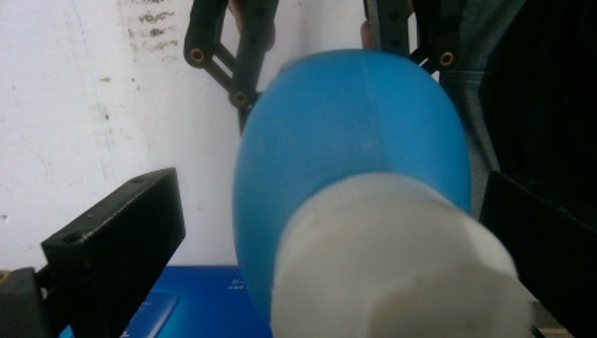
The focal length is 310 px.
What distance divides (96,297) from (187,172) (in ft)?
0.71

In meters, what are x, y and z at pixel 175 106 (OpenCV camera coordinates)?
(-0.108, -0.055, 0.267)

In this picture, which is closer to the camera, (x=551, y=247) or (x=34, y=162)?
(x=551, y=247)

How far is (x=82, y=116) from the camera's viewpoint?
0.27 m

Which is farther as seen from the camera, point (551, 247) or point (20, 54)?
point (20, 54)

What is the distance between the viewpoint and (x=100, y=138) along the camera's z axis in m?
0.27

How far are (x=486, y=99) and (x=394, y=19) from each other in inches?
13.28

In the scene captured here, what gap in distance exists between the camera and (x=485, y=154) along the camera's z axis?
37.5cm

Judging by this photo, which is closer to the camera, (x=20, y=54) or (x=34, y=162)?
(x=20, y=54)

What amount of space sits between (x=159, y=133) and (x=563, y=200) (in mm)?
277

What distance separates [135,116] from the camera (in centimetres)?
26.9

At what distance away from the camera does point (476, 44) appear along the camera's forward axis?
35.7 cm

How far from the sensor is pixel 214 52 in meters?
0.10

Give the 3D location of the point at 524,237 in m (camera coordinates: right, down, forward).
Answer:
(0.070, 0.021, 0.095)

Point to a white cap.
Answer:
(394, 269)

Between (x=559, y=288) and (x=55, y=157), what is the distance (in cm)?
35.5

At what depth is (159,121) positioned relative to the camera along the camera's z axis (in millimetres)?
270

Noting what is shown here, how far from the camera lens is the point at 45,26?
0.25 m
